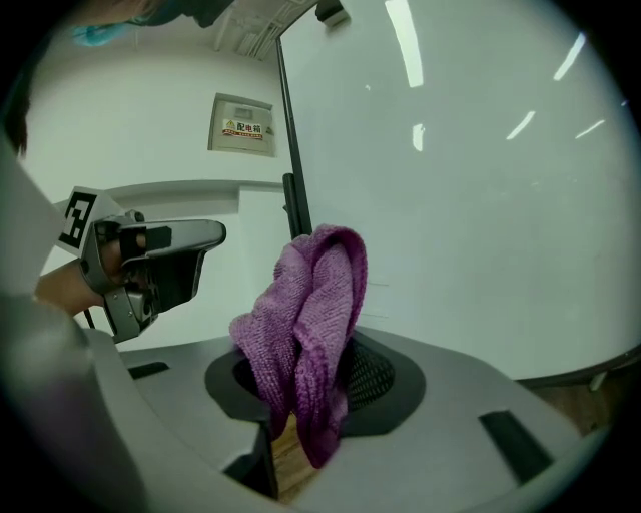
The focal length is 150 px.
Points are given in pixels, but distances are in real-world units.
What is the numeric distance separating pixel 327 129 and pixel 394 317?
27.2 cm

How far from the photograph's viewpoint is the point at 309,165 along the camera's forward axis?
21.4cm

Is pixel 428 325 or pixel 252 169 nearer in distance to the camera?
pixel 428 325

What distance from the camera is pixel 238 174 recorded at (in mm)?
796

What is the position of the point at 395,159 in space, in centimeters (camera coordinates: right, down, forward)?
(9.1, -10.1, 13.6)

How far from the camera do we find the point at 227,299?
2.849 feet

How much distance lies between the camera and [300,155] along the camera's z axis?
0.221m

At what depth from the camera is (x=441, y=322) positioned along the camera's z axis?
4.99 inches

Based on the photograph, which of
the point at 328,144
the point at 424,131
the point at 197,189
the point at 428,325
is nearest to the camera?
the point at 424,131

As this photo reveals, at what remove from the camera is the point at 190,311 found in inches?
28.60

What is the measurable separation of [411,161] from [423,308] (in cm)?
15.9

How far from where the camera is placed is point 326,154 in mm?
192

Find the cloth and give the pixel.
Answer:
(305, 321)

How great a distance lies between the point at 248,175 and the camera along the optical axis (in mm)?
832

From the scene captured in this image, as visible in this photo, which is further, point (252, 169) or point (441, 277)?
point (252, 169)

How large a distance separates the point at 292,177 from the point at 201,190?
869 mm

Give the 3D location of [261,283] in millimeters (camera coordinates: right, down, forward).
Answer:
(-328, 202, 949)

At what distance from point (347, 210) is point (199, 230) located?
0.169 meters
